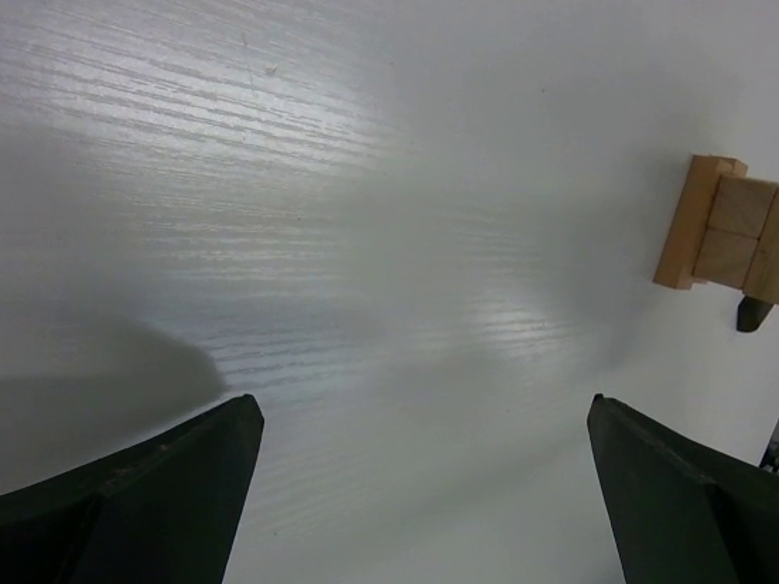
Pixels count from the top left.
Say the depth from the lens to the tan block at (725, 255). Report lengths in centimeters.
31.5
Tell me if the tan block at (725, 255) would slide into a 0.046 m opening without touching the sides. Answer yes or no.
Yes
